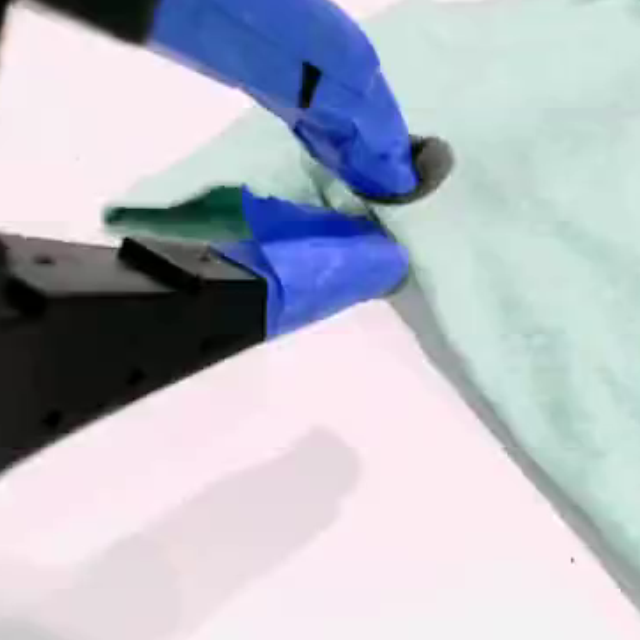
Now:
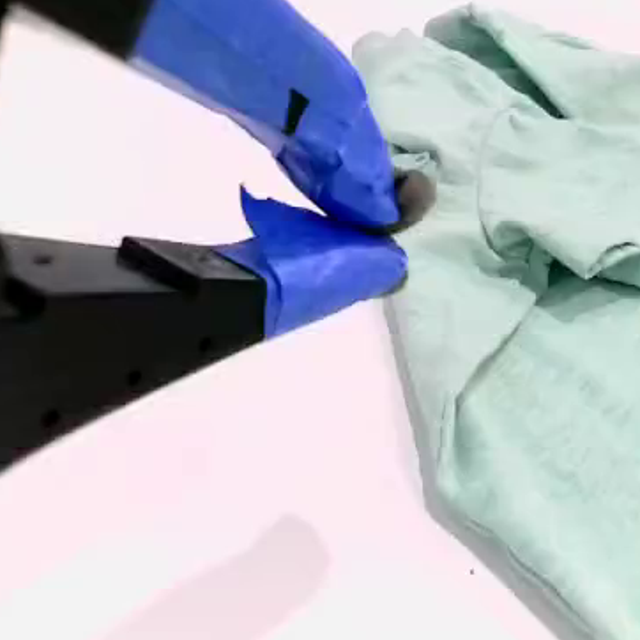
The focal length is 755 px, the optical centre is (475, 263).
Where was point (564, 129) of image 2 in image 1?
out of view
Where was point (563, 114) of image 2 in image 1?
out of view
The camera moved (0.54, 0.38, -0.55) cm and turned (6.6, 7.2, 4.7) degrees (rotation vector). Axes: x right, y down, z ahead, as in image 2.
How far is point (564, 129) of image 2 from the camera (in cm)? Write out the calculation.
Match in image 1: out of view, so can't triangulate
Depth ~ 16.4 cm
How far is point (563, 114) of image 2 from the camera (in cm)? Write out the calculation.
Match in image 1: out of view, so can't triangulate
Depth ~ 17.5 cm
